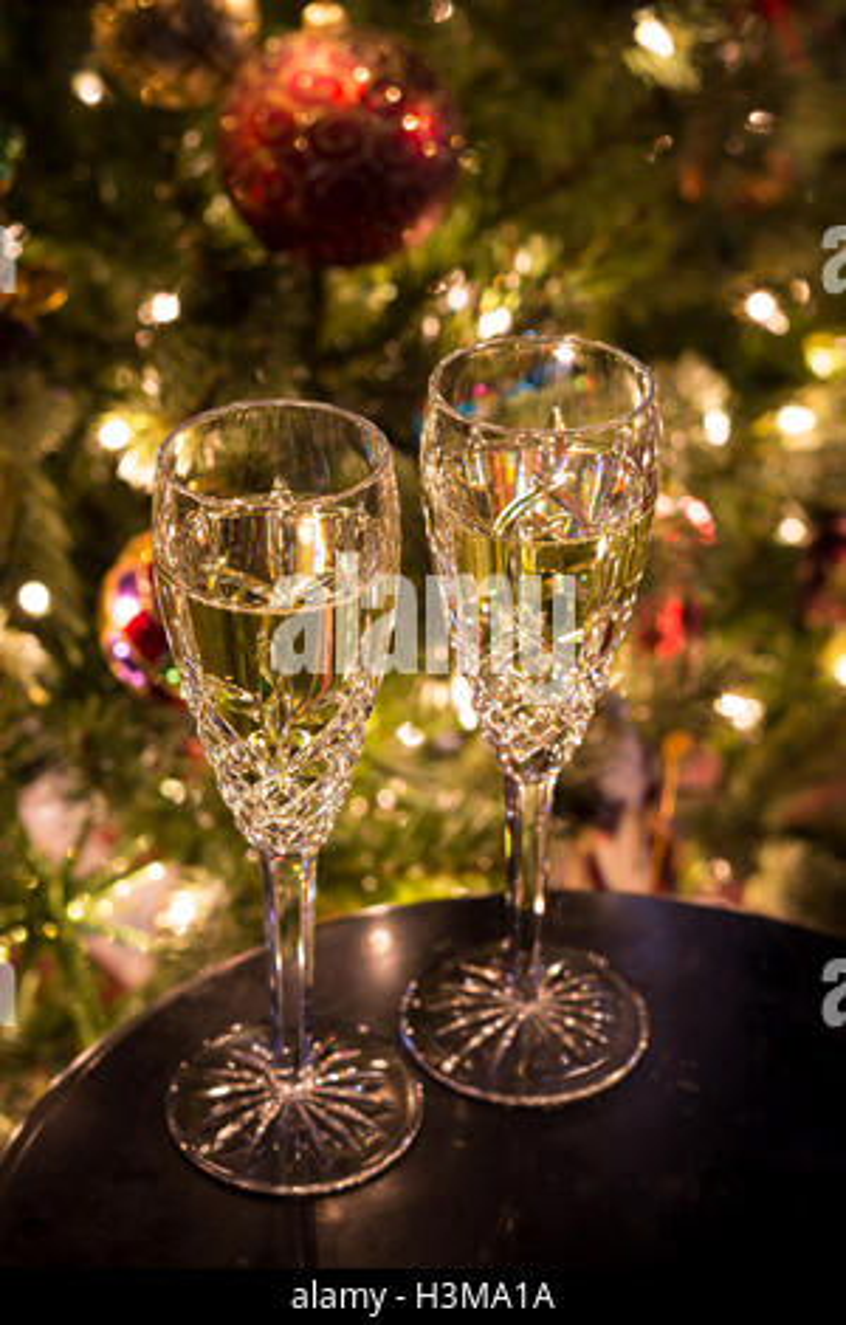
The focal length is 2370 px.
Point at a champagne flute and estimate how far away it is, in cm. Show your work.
Pixel: (283, 762)
Endpoints: (272, 401), (294, 1191)
Size in pixels = √((294 − 272)² + (1191 − 401)²) = 790 px
True size ≈ 20.8 cm
Depth = focal length × true size / size in pixels = 2370 × 20.8 / 790 = 62.4 cm
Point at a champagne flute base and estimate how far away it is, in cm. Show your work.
Pixel: (294, 1112)
Endpoints: (167, 1112), (421, 1109)
Size in pixels = √((421 − 167)² + (1112 − 1109)²) = 254 px
True size ≈ 7.0 cm
Depth = focal length × true size / size in pixels = 2370 × 7.0 / 254 = 65.3 cm
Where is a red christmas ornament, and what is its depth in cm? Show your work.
Pixel: (136, 627)
Endpoints: (131, 539), (148, 694)
Size in pixels = √((148 − 131)² + (694 − 539)²) = 156 px
True size ≈ 5.5 cm
Depth = focal length × true size / size in pixels = 2370 × 5.5 / 156 = 83.6 cm
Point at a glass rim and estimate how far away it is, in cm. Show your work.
Pixel: (266, 497)
Endpoints: (156, 458), (390, 452)
Size in pixels = √((390 − 156)² + (458 − 452)²) = 234 px
True size ≈ 5.9 cm
Depth = focal length × true size / size in pixels = 2370 × 5.9 / 234 = 59.8 cm
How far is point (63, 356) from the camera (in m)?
0.90
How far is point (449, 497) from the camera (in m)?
0.63
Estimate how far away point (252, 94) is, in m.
0.79
